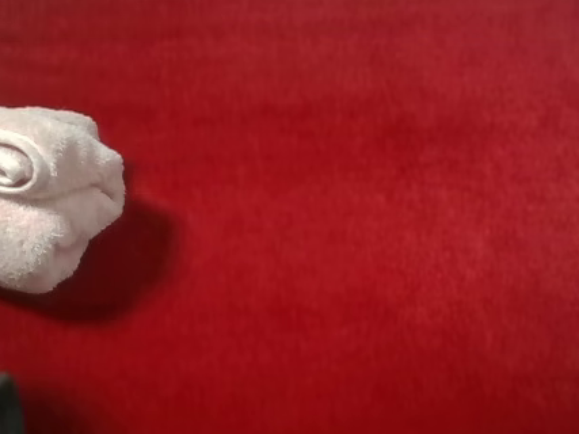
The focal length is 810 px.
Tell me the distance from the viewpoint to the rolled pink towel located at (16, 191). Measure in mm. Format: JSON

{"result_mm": 398}

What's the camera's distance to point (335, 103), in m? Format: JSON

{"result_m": 0.555}

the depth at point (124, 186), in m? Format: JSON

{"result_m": 0.461}

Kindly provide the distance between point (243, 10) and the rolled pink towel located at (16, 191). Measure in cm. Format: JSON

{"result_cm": 28.5}

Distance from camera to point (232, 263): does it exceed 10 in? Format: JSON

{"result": true}

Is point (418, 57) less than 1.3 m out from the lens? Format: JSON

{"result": true}

